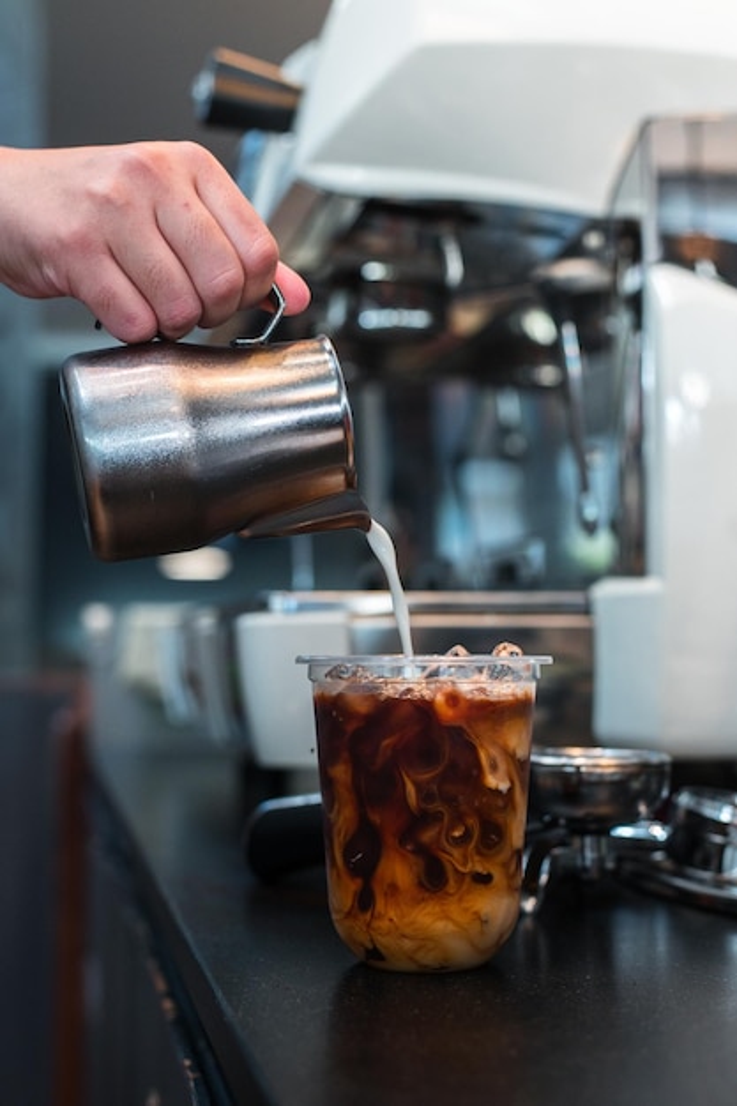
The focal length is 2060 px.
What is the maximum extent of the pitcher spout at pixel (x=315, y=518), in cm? 5.0 centimetres.
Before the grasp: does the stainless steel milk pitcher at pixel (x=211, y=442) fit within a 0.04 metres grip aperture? No.
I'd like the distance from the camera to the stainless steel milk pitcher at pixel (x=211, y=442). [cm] 75.2 centimetres.
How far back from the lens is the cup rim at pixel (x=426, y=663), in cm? 73.6 centimetres.
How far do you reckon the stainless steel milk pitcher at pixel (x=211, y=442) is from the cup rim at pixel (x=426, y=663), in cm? 11.3 centimetres.
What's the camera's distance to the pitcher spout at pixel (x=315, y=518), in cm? 78.9 centimetres.
